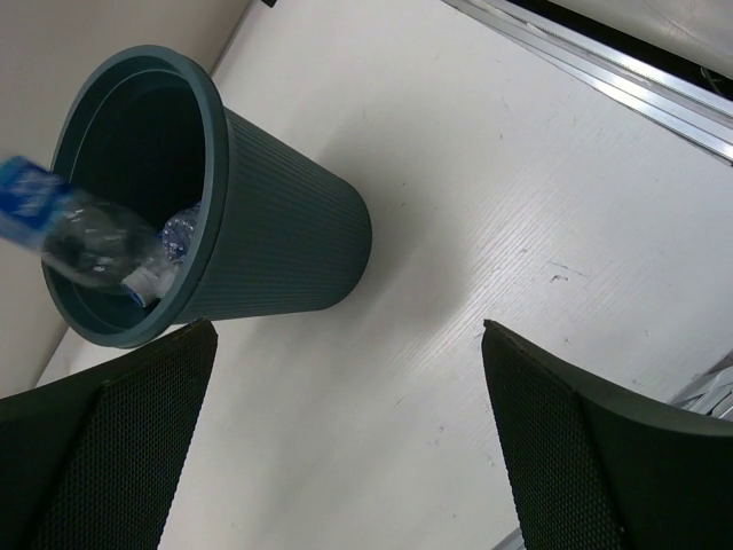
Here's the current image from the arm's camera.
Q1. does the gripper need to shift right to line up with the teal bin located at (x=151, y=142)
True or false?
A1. false

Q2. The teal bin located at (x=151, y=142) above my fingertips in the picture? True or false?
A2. True.

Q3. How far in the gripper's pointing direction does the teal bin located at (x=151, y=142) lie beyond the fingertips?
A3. 28.9cm along the approach axis.

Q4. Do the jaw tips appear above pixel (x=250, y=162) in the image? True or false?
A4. False.

